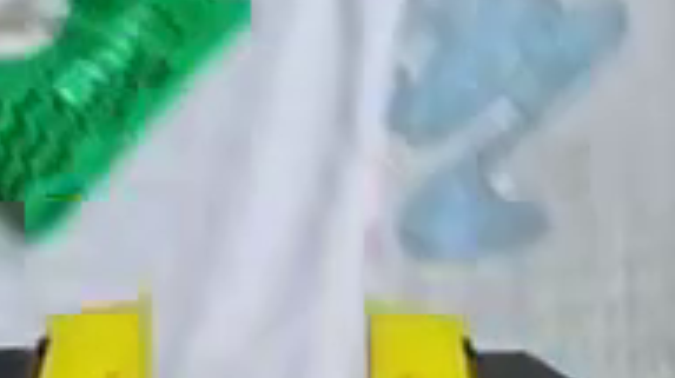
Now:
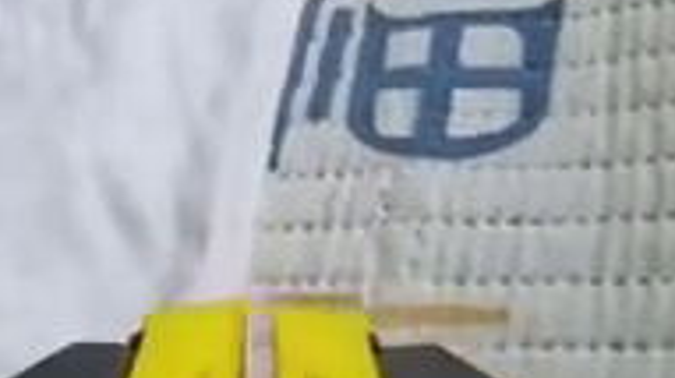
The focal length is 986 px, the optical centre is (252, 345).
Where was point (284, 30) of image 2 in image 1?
out of view
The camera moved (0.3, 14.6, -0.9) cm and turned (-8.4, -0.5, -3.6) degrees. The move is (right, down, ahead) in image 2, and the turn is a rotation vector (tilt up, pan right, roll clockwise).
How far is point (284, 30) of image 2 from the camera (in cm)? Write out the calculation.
Same point in image 1: out of view, so can't triangulate
Estimated depth ≈ 30.3 cm
